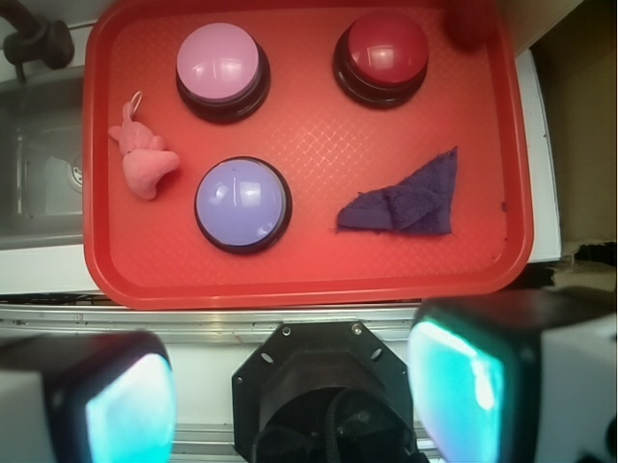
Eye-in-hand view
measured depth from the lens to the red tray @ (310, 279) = 0.292m
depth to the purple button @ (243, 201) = 0.260m
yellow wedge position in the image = not found
